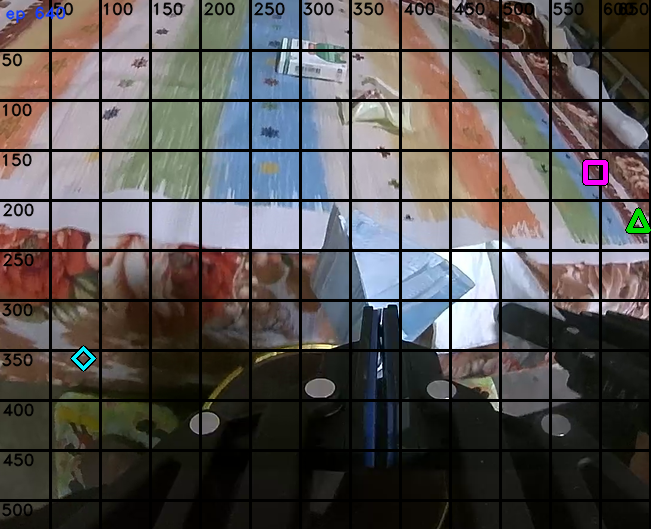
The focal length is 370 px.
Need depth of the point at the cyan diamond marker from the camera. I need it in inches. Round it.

15 inches

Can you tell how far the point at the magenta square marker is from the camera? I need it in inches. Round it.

25 inches

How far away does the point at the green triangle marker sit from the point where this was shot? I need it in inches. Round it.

22 inches

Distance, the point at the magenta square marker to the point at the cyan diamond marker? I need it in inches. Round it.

39 inches

